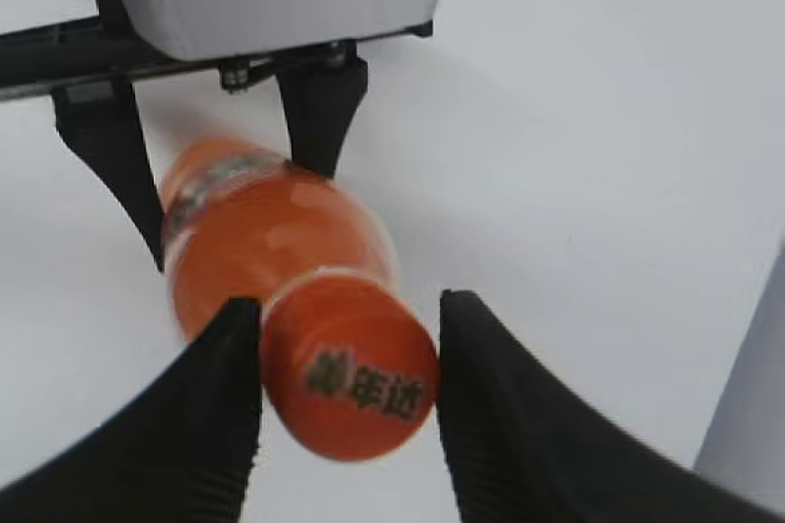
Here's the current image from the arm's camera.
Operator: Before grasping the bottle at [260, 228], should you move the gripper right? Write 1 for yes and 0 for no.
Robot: 0
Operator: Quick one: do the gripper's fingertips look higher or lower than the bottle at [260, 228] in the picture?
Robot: lower
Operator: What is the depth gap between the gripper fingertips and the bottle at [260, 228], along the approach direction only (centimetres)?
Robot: 4.8
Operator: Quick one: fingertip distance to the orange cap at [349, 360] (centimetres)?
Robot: 0.9
